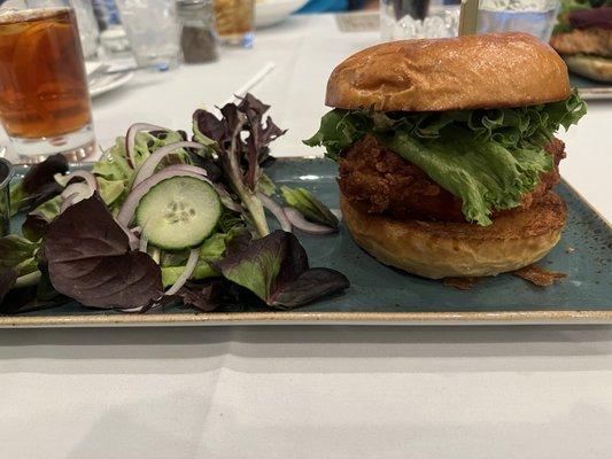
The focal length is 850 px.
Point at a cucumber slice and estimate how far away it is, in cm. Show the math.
Location: (178, 212)
Edge pixels: (138, 225), (219, 200)
Apparent size = sqrt((219 - 138)**2 + (225 - 200)**2) = 85 px
True size ~ 4.1 cm
Depth = focal length * true size / apparent size = 850 * 4.1 / 85 = 41.0 cm
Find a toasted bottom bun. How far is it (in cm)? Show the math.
Location: (459, 241)
Edge pixels: (356, 241), (560, 234)
Apparent size = sqrt((560 - 356)**2 + (241 - 234)**2) = 204 px
True size ~ 9.3 cm
Depth = focal length * true size / apparent size = 850 * 9.3 / 204 = 38.8 cm
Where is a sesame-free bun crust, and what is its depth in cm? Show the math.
Location: (449, 74)
Edge pixels: (327, 83), (566, 69)
Apparent size = sqrt((566 - 327)**2 + (83 - 69)**2) = 239 px
True size ~ 10.5 cm
Depth = focal length * true size / apparent size = 850 * 10.5 / 239 = 37.3 cm
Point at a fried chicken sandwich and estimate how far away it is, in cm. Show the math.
Location: (450, 150)
Edge pixels: (326, 95), (565, 208)
Apparent size = sqrt((565 - 326)**2 + (208 - 95)**2) = 264 px
True size ~ 11.9 cm
Depth = focal length * true size / apparent size = 850 * 11.9 / 264 = 38.3 cm
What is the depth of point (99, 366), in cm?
35.0
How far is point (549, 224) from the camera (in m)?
0.386
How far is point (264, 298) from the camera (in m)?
0.357
